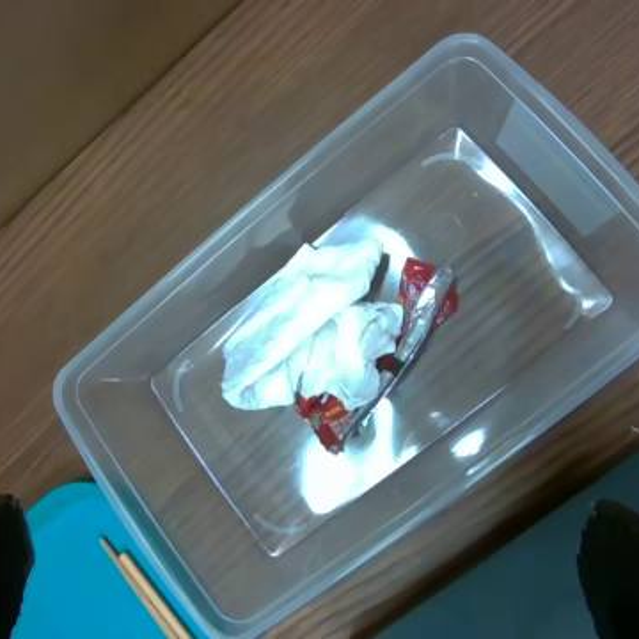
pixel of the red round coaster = no red round coaster in this image
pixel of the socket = can't see any socket
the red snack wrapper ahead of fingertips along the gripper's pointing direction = 26.9 centimeters
